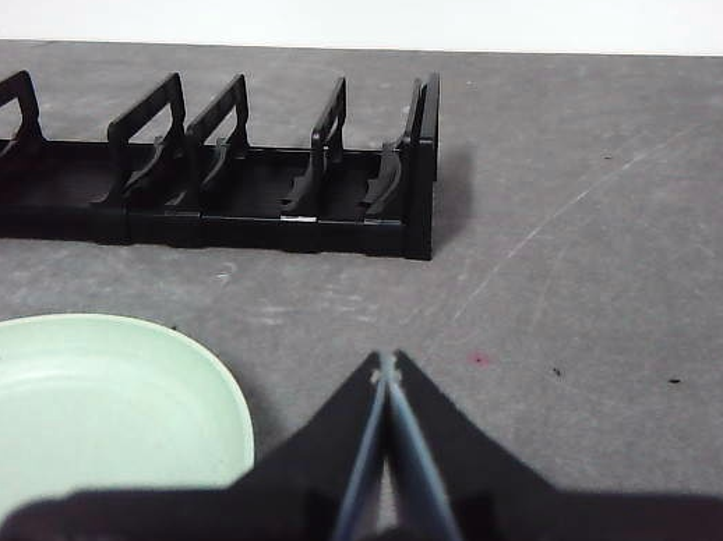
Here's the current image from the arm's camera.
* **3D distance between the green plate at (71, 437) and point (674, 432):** 26 cm
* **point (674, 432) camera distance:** 26 cm
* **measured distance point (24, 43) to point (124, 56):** 16 cm
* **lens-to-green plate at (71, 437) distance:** 28 cm
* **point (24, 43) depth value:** 79 cm
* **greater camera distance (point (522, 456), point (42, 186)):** Point (42, 186)
